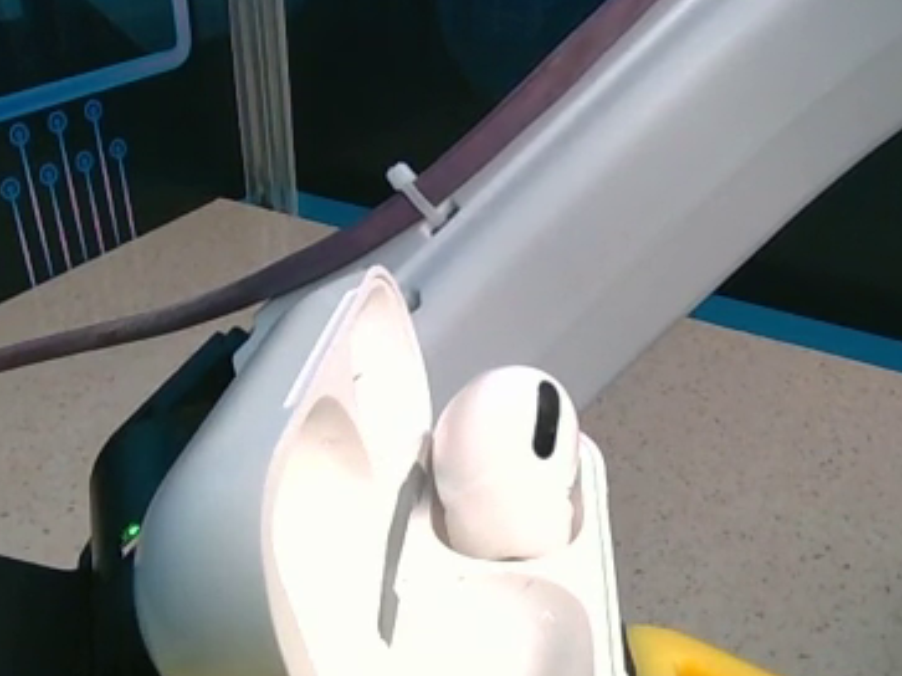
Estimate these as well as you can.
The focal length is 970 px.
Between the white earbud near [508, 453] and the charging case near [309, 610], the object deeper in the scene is the white earbud.
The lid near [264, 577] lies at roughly 6 cm from the camera.
